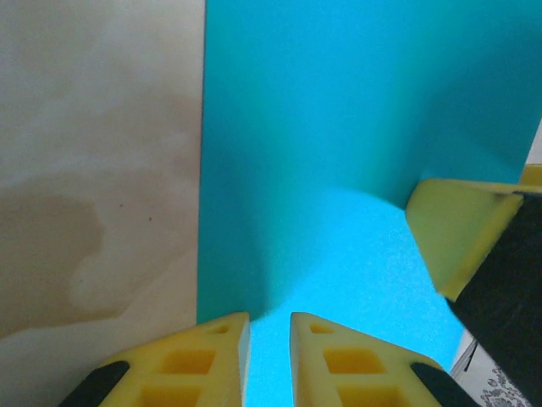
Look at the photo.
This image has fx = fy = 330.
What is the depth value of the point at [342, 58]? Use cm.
It's roughly 8.0 cm from the lens.
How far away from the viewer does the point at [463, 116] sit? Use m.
Looks like 0.122 m.
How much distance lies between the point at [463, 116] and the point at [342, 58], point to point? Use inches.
Close to 2.7 in.
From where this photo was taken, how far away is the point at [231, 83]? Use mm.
65 mm.
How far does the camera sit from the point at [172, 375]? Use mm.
Roughly 60 mm.
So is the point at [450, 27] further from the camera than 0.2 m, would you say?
No
